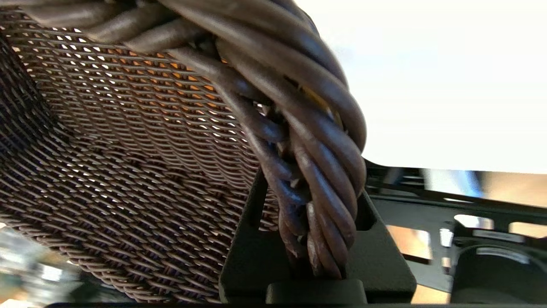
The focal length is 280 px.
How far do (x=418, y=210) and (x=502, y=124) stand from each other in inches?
5.19

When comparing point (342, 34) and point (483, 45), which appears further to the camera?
point (342, 34)

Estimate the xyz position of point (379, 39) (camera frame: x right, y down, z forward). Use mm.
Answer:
(121, -135, 317)

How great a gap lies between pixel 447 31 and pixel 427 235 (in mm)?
243

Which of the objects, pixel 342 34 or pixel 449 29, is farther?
pixel 342 34

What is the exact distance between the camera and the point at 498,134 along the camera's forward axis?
0.949 ft

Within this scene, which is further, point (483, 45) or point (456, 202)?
point (456, 202)

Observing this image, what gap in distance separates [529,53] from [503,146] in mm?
93

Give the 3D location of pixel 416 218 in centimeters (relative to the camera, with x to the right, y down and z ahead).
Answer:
(18.3, 8.0, 35.4)

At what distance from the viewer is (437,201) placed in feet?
1.094

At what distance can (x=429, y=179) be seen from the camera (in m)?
0.336

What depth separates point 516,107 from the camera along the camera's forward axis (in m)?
0.274

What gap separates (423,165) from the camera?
344 millimetres

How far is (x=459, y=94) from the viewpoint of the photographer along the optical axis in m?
0.296

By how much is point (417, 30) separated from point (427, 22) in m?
0.011

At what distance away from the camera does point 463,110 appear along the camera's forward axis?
0.301 m

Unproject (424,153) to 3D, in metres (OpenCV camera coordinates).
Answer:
(0.185, -0.003, 0.339)

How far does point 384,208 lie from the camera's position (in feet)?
1.231

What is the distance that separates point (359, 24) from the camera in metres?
0.322

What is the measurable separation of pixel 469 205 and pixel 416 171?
0.066m

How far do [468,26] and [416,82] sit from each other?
0.068m
